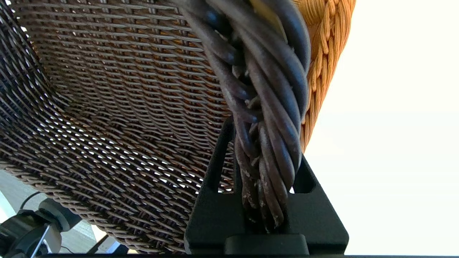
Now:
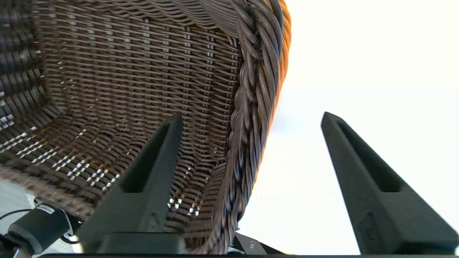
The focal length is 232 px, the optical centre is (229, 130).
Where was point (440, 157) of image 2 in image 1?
out of view
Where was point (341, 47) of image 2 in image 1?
[383, 25]
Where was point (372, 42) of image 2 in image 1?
[419, 17]
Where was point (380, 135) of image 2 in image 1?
[420, 121]
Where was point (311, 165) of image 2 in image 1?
[341, 152]
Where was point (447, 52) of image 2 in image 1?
out of view
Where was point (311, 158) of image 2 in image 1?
[341, 145]
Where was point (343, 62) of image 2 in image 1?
[383, 42]
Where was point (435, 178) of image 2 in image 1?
out of view
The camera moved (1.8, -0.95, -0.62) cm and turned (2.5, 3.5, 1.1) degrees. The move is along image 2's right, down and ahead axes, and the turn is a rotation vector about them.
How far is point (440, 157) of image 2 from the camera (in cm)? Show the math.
Match in image 1: out of view, so can't triangulate
Estimated depth ≈ 28.6 cm
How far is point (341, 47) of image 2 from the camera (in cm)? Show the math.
Match in image 1: (383, 25)
Lens distortion: small
Without the rotation = (383, 25) rotated by (-2.5, -3.5, -1.1) degrees = (359, 38)
Disparity in x = 359 − 341 = 18 px
Pixels from centre = 359 − 229 = 130 px
Depth = (focal length × move right − pixels from centre × move ahead) ÷ disparity = (232 × 1.8 − 130 × (-0.62)) ÷ 18 = (417.6 − (-80.6)) ÷ 18 = 498.2 ÷ 18 = 27.7 cm
